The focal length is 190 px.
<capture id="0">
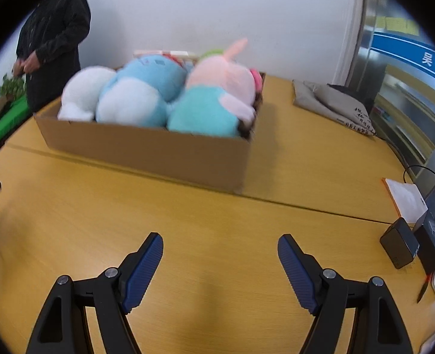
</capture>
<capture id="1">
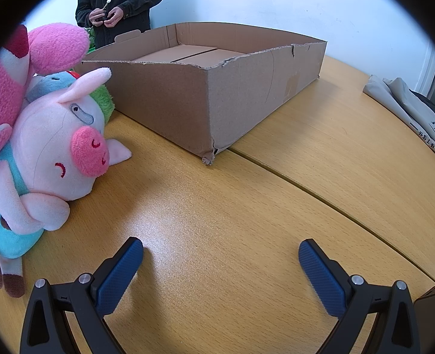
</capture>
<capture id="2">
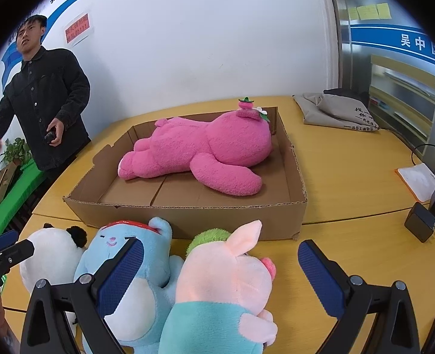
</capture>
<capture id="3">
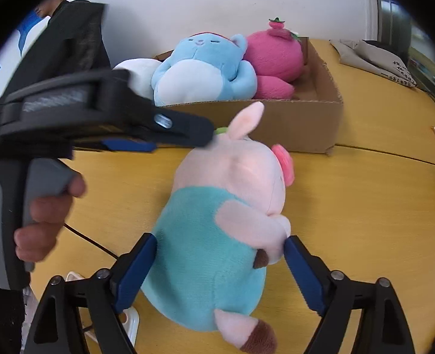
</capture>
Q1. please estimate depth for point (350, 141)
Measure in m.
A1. 0.221 m

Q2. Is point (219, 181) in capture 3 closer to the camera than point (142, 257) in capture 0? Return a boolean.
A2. false

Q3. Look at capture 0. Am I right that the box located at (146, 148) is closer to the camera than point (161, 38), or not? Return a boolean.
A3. true

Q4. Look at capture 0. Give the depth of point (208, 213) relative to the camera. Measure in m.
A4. 0.215 m

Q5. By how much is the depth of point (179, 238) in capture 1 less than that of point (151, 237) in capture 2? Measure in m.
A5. 0.097 m

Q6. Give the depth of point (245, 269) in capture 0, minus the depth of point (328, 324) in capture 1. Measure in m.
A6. 0.094 m

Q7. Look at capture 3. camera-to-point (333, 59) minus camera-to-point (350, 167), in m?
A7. 0.232 m

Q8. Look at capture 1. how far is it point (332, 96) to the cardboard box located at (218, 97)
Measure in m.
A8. 0.270 m

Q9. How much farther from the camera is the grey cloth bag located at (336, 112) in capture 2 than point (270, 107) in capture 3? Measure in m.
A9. 0.357 m

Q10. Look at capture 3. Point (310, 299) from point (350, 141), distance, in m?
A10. 0.245 m

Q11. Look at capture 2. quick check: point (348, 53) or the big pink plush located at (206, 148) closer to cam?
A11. the big pink plush located at (206, 148)

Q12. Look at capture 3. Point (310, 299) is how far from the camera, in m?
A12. 0.066 m

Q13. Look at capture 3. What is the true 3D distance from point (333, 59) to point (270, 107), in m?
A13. 0.523 m

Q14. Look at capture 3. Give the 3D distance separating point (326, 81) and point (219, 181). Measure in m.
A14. 0.240 m

